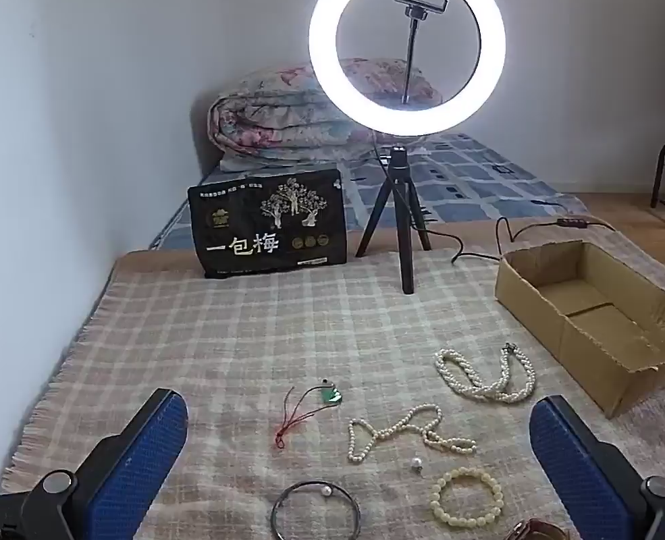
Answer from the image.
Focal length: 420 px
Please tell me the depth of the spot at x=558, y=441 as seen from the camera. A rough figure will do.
About 86 mm
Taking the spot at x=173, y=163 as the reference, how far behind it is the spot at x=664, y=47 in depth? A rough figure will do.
About 434 mm
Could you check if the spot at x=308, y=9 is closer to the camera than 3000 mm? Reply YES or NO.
YES
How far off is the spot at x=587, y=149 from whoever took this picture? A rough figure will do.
About 1773 mm
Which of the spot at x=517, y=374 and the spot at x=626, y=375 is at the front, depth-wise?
The spot at x=626, y=375
